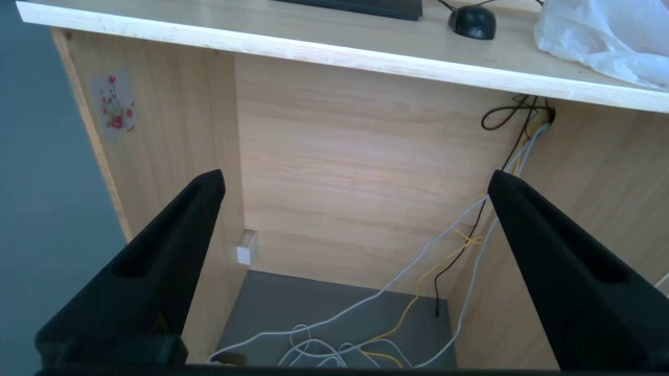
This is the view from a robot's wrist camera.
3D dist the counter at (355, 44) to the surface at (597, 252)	28.1 centimetres
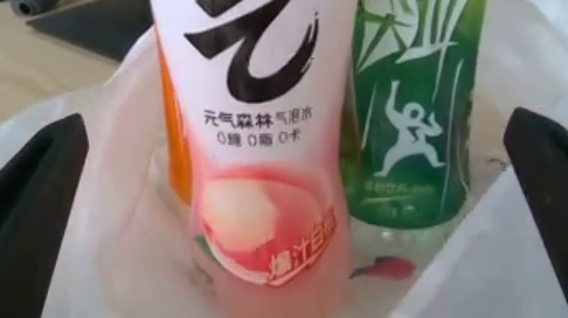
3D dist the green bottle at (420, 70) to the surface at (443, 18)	2.1 centimetres
